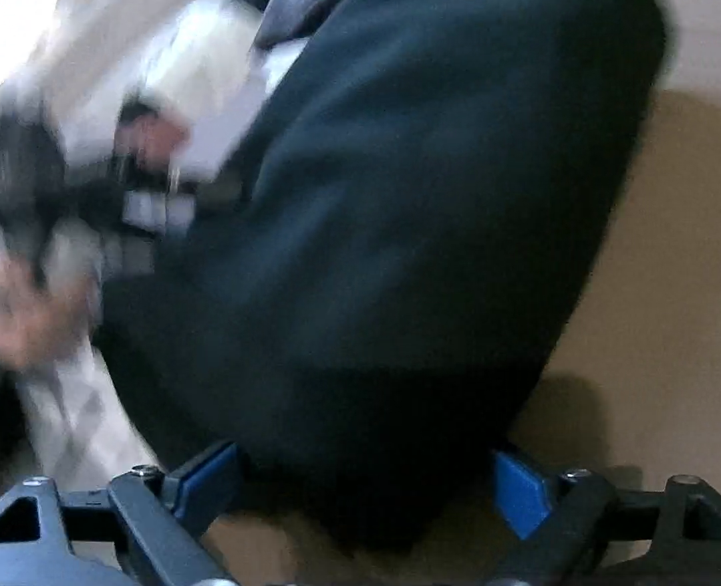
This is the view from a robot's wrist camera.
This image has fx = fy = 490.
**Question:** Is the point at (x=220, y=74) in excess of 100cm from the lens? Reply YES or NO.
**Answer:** NO.

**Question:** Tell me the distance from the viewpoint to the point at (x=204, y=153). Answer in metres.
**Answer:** 0.596m.

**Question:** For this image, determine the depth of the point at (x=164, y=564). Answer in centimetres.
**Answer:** 6.0cm.

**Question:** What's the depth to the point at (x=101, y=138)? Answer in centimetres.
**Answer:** 90.7cm.

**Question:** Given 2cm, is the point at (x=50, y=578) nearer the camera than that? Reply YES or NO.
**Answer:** NO.

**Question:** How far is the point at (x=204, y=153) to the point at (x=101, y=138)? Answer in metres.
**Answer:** 0.479m.

